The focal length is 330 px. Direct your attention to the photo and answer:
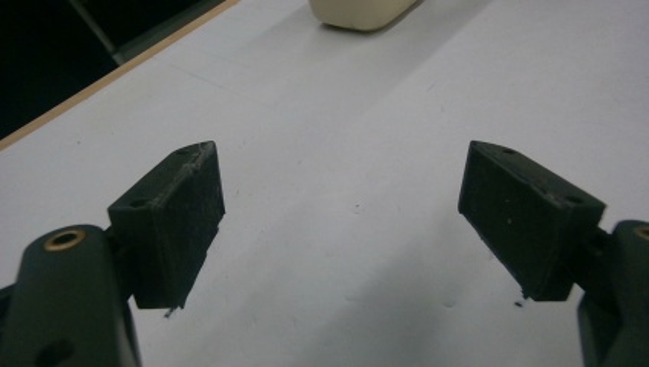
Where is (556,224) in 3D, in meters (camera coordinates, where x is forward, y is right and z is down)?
(0.069, 0.048, 0.008)

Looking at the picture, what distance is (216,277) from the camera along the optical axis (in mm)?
150

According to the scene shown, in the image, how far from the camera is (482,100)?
0.584 feet

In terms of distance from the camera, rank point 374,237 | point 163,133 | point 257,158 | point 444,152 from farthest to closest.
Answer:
point 163,133
point 257,158
point 444,152
point 374,237

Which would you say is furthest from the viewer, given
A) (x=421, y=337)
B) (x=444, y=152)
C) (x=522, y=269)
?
(x=444, y=152)

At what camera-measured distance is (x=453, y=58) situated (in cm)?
21.0

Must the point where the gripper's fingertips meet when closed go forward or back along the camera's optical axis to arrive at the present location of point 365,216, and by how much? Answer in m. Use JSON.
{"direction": "forward", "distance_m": 0.042}

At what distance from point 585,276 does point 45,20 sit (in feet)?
5.451

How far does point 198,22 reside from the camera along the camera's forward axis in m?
0.453

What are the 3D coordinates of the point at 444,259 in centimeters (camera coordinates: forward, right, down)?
(12.7, 4.6, 2.9)

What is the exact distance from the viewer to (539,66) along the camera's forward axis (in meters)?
0.183

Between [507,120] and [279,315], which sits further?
[507,120]

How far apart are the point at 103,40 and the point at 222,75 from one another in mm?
1400

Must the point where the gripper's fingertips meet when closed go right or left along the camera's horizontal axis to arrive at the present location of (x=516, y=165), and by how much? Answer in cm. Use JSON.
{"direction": "right", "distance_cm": 4.4}

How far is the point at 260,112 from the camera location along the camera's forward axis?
228mm

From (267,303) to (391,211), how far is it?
0.065m

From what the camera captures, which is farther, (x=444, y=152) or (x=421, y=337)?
(x=444, y=152)

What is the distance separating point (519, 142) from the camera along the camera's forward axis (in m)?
0.153

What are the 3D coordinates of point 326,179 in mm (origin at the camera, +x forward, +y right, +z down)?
(171, 1, -2)

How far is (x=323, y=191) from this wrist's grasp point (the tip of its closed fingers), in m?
0.059

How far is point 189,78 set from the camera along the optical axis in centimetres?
29.7

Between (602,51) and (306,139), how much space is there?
0.550 feet

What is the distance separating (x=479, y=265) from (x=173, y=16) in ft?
5.767

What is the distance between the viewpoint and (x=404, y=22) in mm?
257

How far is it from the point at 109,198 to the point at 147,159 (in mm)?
35

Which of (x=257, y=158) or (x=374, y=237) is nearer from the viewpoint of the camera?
(x=374, y=237)

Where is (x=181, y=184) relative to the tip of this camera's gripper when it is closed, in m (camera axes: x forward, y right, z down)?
(-0.026, -0.040, 0.005)
